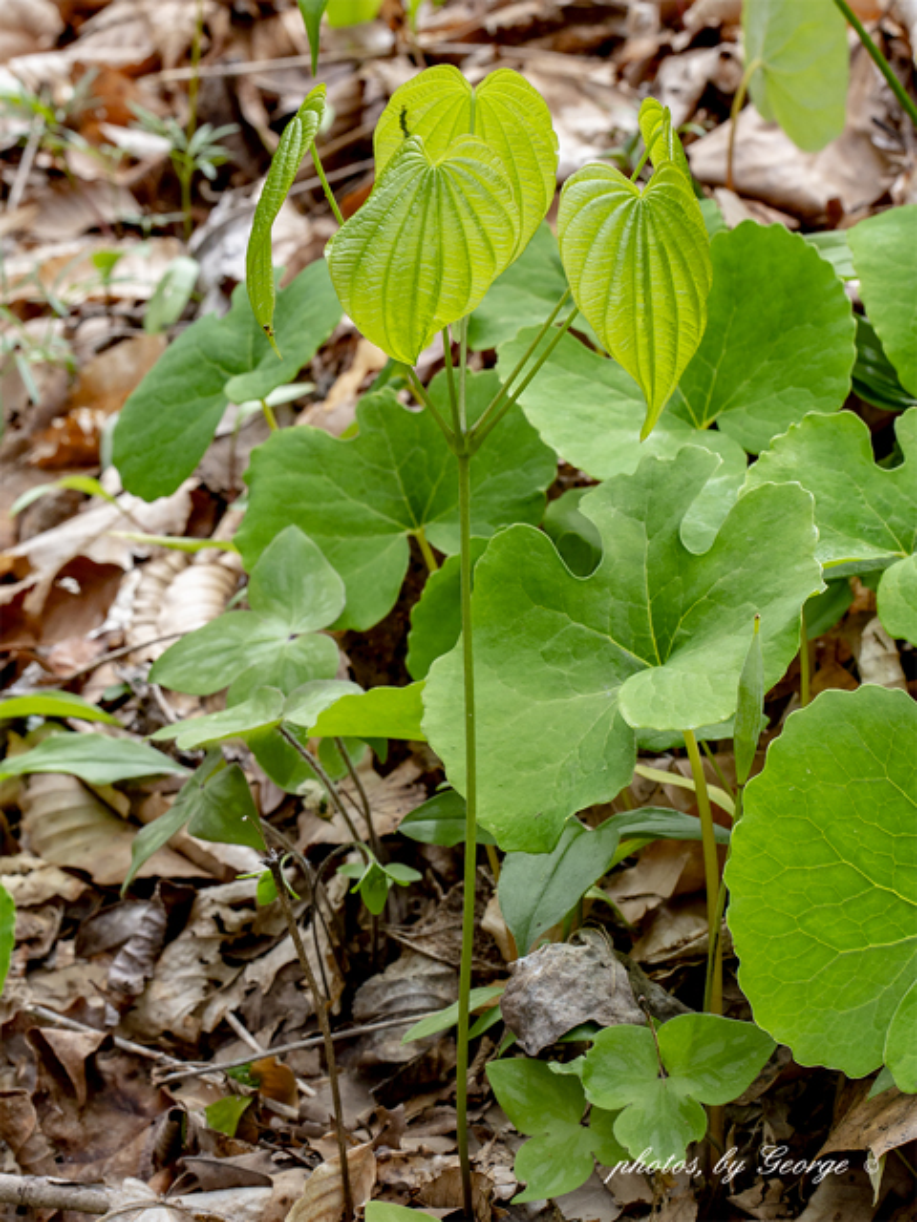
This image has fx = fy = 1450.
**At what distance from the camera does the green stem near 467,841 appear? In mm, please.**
460

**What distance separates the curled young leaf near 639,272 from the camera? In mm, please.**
400

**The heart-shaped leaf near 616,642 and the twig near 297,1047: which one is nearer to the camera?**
heart-shaped leaf

